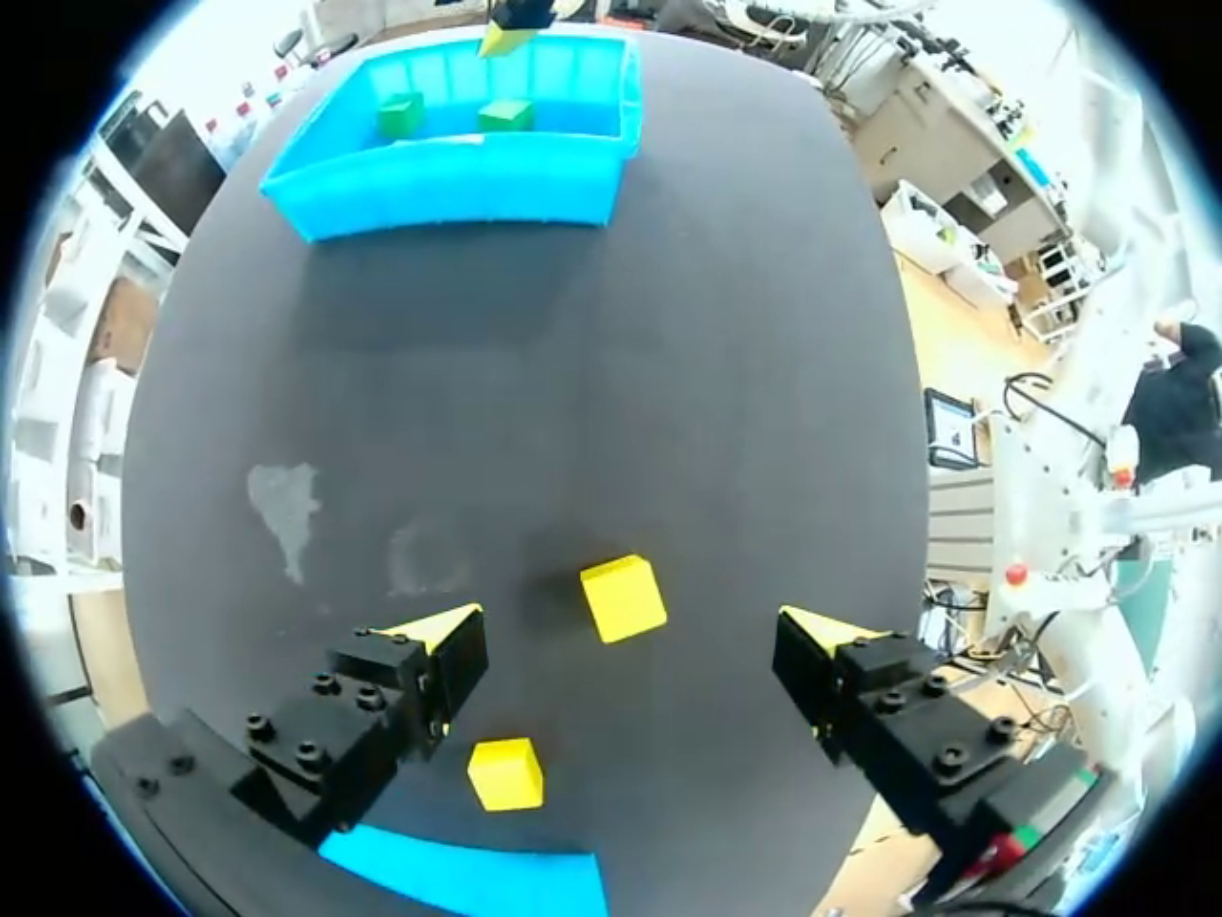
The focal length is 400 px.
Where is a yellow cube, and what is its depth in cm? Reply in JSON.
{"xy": [621, 587], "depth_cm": 16.6}
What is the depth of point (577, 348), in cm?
20.7
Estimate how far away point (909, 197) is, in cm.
111.0
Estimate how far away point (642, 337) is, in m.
0.214
